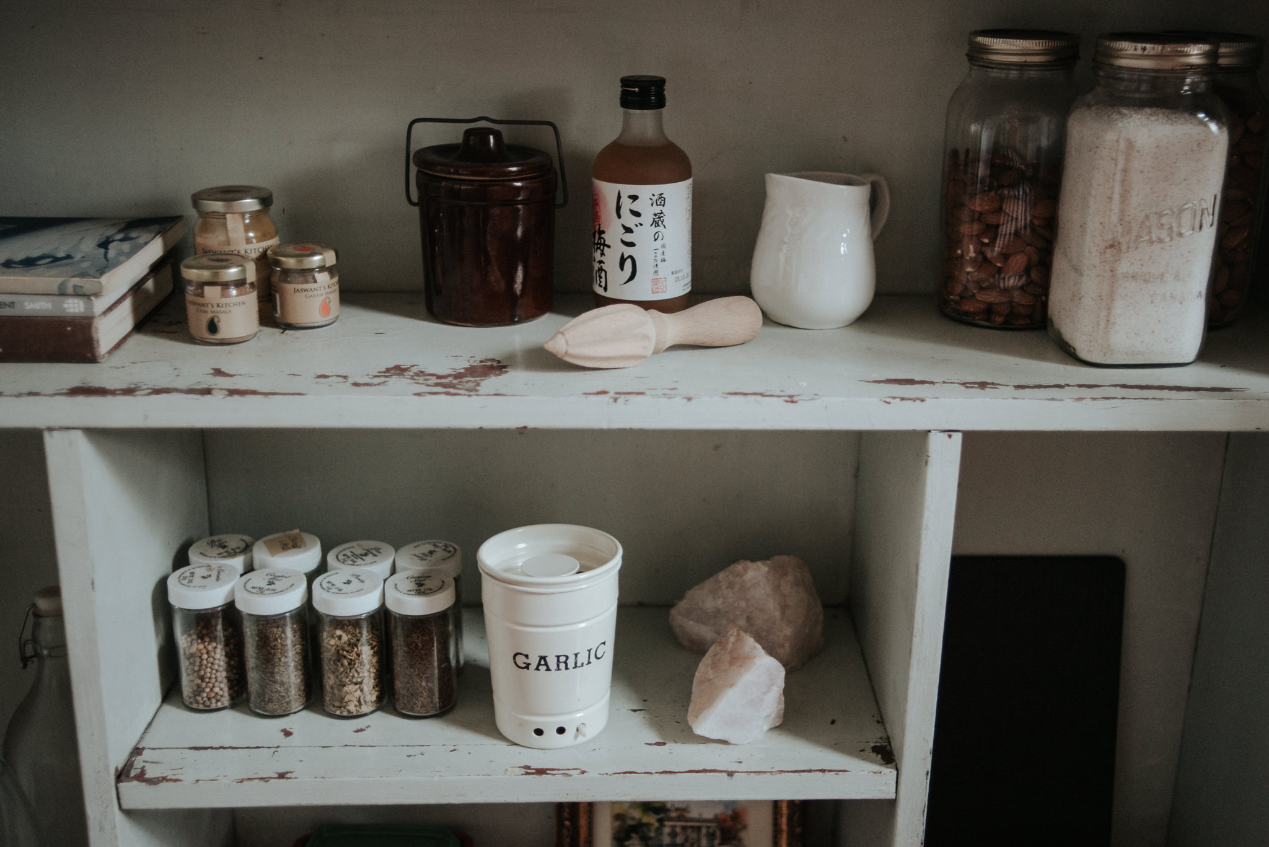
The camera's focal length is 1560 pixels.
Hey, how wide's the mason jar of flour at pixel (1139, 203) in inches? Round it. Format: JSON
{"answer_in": 4}
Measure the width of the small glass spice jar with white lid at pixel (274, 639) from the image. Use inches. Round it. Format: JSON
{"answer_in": 2}
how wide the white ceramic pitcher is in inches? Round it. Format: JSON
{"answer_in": 4}
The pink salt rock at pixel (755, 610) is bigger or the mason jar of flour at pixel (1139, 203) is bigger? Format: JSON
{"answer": "mason jar of flour"}
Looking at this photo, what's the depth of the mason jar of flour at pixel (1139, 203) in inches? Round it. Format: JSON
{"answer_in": 40}
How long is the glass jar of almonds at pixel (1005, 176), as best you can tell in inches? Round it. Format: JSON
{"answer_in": 8}
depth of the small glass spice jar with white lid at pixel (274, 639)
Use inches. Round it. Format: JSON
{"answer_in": 45}
